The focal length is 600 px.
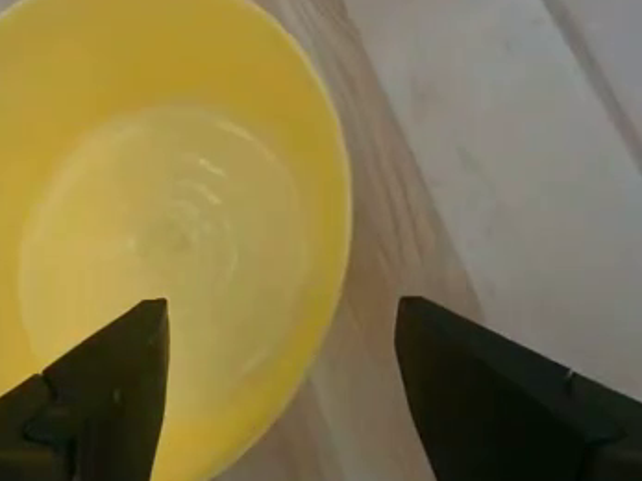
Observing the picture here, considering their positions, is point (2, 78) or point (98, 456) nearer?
point (98, 456)

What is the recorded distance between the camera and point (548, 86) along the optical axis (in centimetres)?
15.3

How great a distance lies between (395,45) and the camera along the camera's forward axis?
0.535 ft

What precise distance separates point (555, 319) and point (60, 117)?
0.14 metres

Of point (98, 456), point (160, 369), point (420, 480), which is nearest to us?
point (98, 456)

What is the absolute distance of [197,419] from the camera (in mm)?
150

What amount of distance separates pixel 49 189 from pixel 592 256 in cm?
14.6

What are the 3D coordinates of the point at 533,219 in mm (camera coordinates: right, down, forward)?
(49, -5, 148)

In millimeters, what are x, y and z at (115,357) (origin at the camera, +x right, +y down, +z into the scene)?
(-27, 16, 76)

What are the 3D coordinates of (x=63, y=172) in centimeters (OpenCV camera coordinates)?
(-7.8, -2.0, 17.2)

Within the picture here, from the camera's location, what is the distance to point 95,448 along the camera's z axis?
64 mm

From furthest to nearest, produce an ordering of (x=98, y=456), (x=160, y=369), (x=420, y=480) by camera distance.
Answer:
(x=420, y=480), (x=160, y=369), (x=98, y=456)

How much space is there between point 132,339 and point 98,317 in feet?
0.28

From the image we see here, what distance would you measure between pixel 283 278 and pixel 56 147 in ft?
0.26

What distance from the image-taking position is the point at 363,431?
147 mm

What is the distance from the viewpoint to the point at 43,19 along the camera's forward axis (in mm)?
138

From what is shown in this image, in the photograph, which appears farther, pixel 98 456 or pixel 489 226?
pixel 489 226

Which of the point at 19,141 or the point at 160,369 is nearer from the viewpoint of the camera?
the point at 160,369

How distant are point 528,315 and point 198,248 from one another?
8.2 cm

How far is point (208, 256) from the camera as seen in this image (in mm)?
159

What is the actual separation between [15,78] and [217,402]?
3.91 inches

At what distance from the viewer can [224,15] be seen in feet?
0.42

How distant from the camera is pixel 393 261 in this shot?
0.15m
